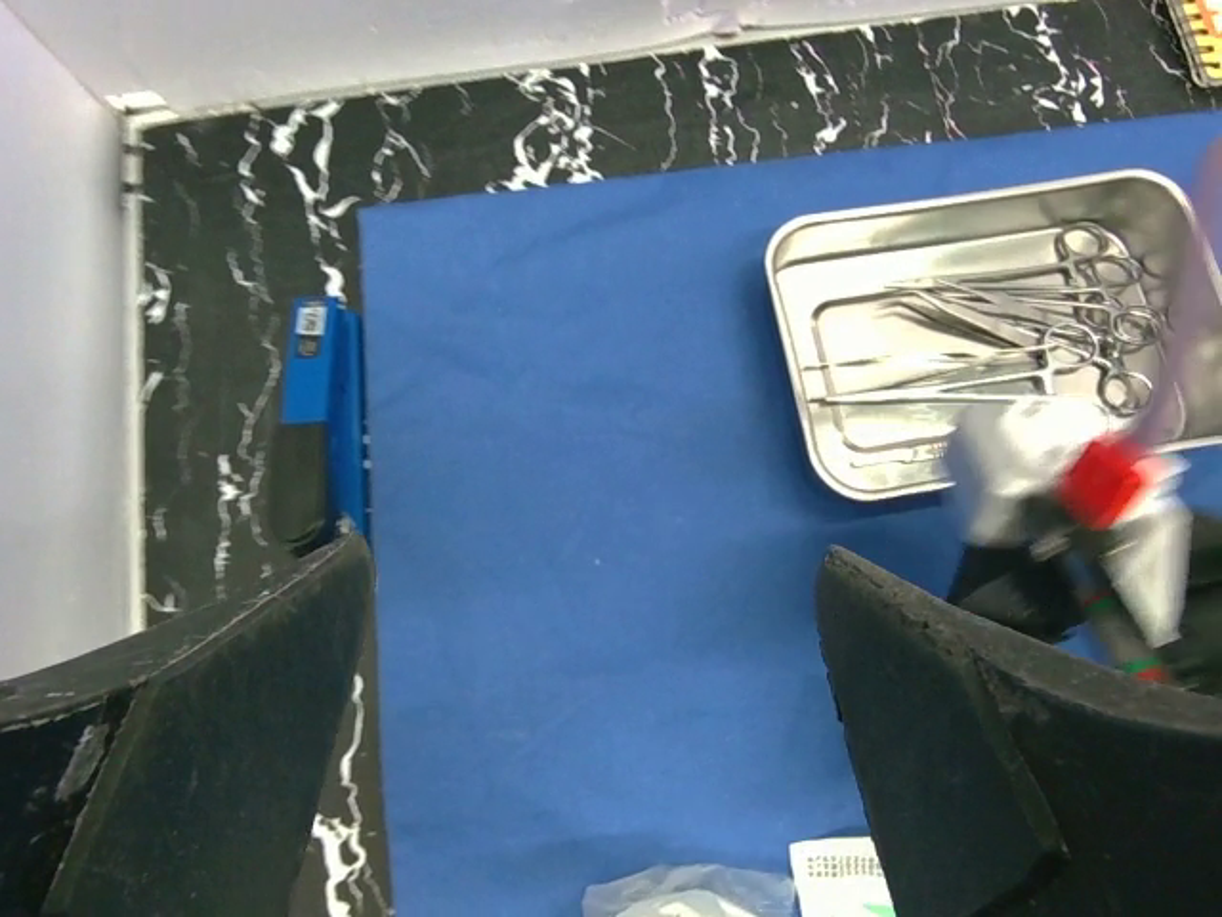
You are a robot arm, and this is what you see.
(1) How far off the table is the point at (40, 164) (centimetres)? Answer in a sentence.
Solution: Its height is 4.7 cm.
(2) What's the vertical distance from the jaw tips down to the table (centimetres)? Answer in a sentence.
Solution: I'd estimate 26.1 cm.
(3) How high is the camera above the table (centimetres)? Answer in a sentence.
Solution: The camera is at 41.0 cm.
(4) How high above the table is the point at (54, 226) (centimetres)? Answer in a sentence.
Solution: It's 3.3 cm up.
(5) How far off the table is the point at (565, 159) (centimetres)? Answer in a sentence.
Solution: Its height is 0.0 cm.
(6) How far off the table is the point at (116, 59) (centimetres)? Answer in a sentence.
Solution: It's 3.4 cm up.
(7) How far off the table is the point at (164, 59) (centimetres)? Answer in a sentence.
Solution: Its height is 3.0 cm.
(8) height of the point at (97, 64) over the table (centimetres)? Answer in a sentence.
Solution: It's 3.2 cm up.
